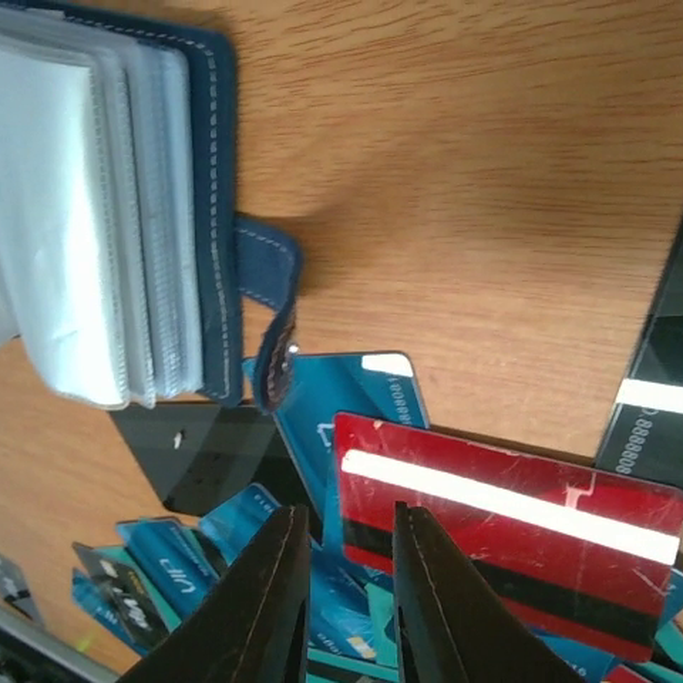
### Report the horizontal and vertical correction that brings the gripper in line with the glossy translucent red card at (571, 541).
Right 53 millimetres, then down 29 millimetres.

### Along the direction of approach, how far does the glossy translucent red card at (571, 541) lie ahead of the tips?
28 millimetres.

